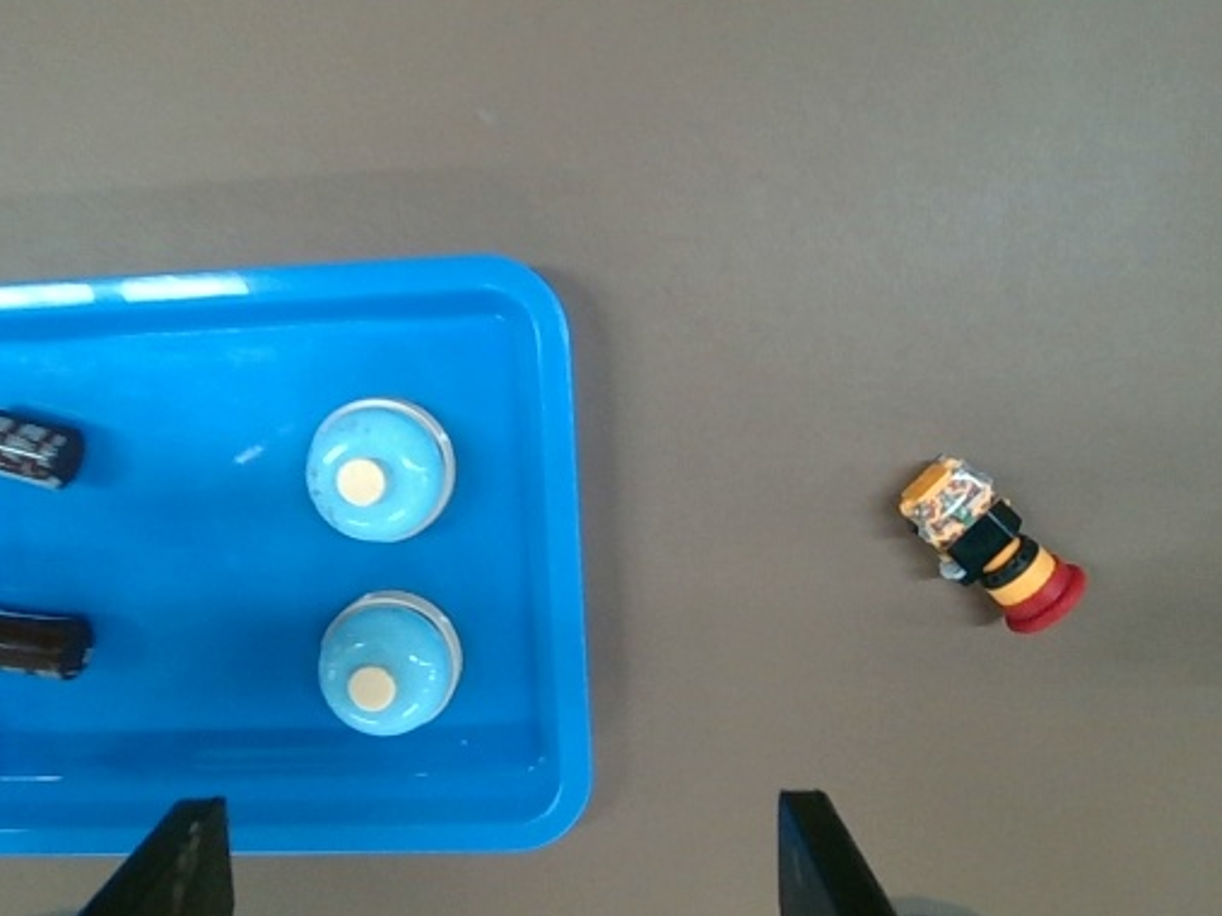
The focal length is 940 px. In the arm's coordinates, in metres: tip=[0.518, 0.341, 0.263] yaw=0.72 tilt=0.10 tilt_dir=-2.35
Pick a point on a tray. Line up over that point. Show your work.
Tray: at (565, 492)
Spot straight below the gripper: (592, 529)
Gap right in the picture ≈ -0.010 m
Gap up in the picture ≈ 0.022 m
Picture right, in the arm's axes = (cos(yaw), sin(yaw)) = (cos(0.72), sin(0.72)) = (0.752, 0.659)
Picture up, in the arm's axes = (-sin(yaw), cos(yaw)) = (-0.659, 0.752)
Move = gap right * picture right + gap up * picture up = -0.010 * (0.752, 0.659) + 0.022 * (-0.659, 0.752) = (-0.022, 0.010) m
New position = tip + move = (0.518, 0.341) + (-0.022, 0.010) = (0.496, 0.351) m
Distance to move = sqrt((-0.022)^2 + 0.010^2) = 0.024 m
Lined up before moving (within 0.02 m)? 0.024 >= 0.02, so no
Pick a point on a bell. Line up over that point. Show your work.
Bell: at (382, 473)
Spot straight below the gripper: (592, 529)
Gap right in the picture ≈ -0.084 m
Gap up in the picture ≈ 0.032 m
Picture right, in the arm's axes = (cos(yaw), sin(yaw)) = (cos(0.72), sin(0.72)) = (0.752, 0.659)
Picture up, in the arm's axes = (-sin(yaw), cos(yaw)) = (-0.659, 0.752)
Move = gap right * picture right + gap up * picture up = -0.084 * (0.752, 0.659) + 0.032 * (-0.659, 0.752) = (-0.084, -0.031) m
New position = tip + move = (0.518, 0.341) + (-0.084, -0.031) = (0.434, 0.310) m
Distance to move = sqrt((-0.084)^2 + (-0.031)^2) = 0.090 m
Lined up before moving (within 0.02 m)? 0.090 >= 0.02, so no
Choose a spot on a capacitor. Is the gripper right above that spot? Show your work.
Capacitor: at (13, 639)
Spot straight below the gripper: (592, 529)
Gap right in the picture ≈ -0.265 m
Gap up in the picture ≈ -0.046 m
Picture right, in the arm's axes = (cos(yaw), sin(yaw)) = (cos(0.72), sin(0.72)) = (0.752, 0.659)
Picture up, in the arm's axes = (-sin(yaw), cos(yaw)) = (-0.659, 0.752)
Move = gap right * picture right + gap up * picture up = -0.265 * (0.752, 0.659) + (-0.046) * (-0.659, 0.752) = (-0.169, -0.209) m
New position = tip + move = (0.518, 0.341) + (-0.169, -0.209) = (0.349, 0.132) m
Distance to move = sqrt((-0.169)^2 + (-0.209)^2) = 0.269 m
Lined up (within 0.02 m)? 0.269 >= 0.02, so no
